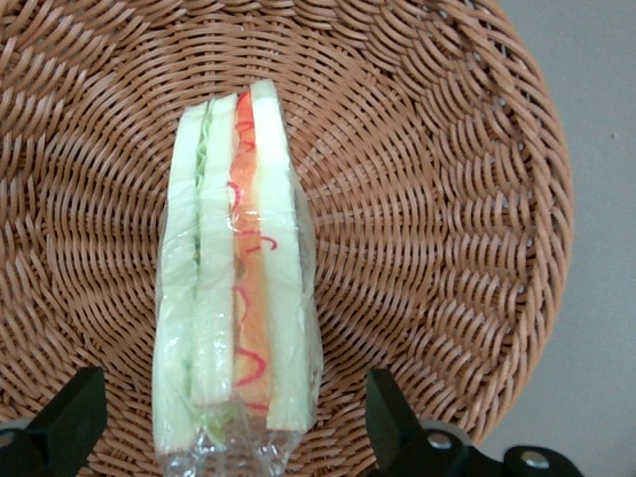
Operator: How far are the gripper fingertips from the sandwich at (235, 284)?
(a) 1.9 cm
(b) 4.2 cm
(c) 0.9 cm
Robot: b
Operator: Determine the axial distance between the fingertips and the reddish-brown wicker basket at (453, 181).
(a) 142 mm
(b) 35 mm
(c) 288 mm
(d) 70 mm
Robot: d
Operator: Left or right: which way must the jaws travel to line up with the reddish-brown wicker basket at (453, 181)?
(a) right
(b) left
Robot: a
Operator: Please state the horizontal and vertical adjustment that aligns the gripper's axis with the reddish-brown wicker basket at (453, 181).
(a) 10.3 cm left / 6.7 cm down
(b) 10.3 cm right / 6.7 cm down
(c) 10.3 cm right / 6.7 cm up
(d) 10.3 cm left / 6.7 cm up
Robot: c
